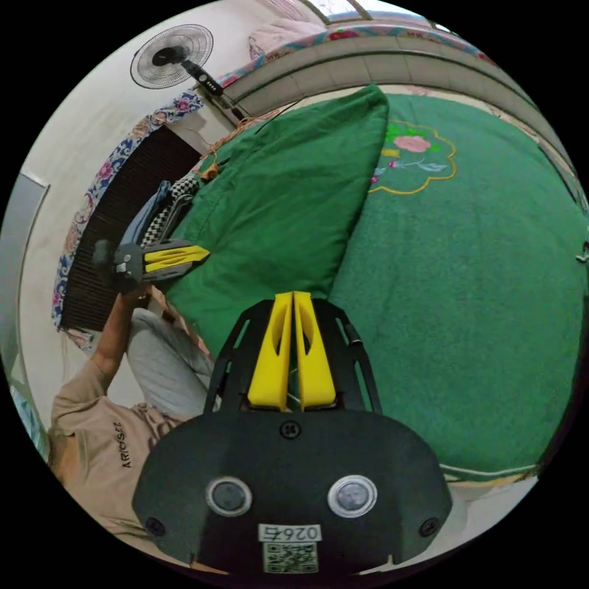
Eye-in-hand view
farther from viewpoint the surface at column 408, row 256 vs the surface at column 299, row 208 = the surface at column 299, row 208
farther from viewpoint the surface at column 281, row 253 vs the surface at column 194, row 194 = the surface at column 194, row 194
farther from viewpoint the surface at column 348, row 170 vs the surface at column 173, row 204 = the surface at column 173, row 204
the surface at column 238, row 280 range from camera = 311 mm
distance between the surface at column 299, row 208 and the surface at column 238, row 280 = 170 mm
